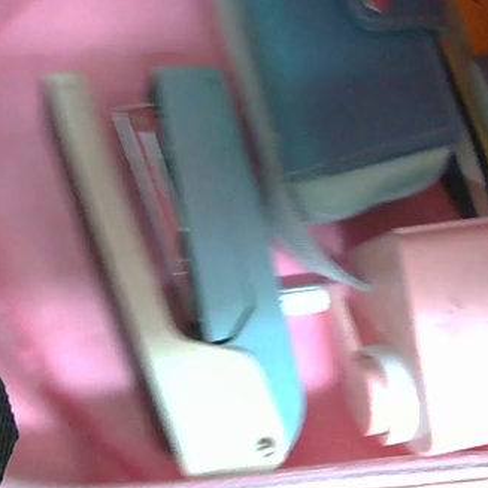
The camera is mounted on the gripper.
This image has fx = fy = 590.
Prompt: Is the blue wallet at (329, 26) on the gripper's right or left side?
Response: right

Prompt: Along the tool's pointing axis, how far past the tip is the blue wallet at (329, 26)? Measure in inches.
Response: 5.5

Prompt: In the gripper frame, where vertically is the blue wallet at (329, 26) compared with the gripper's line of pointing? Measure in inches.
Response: up by 1.3

